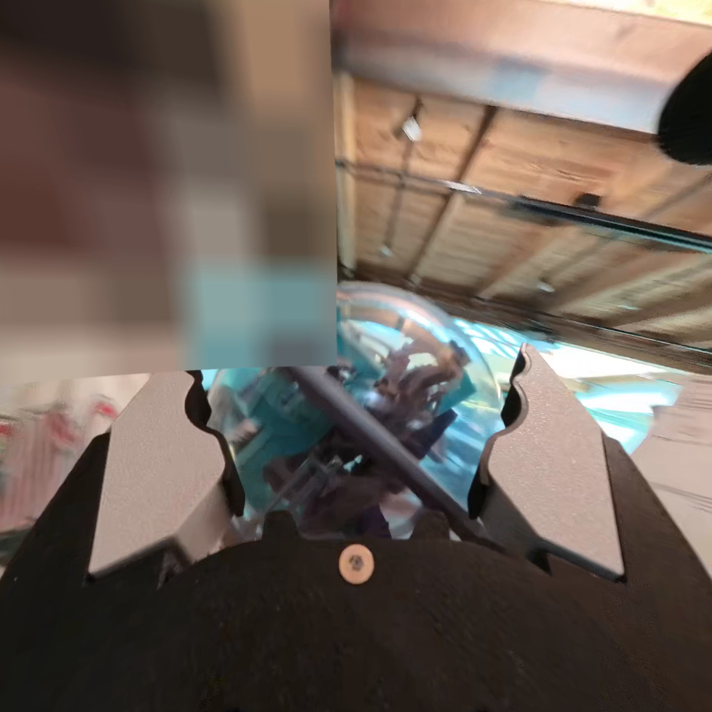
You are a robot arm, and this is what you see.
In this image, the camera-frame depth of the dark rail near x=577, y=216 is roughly 2645 mm.
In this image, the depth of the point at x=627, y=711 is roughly 37 mm.
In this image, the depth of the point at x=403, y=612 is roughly 44 mm.
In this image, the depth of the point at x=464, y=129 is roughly 2572 mm.
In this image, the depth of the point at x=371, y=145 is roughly 2982 mm.
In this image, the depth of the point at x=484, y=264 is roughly 4711 mm.
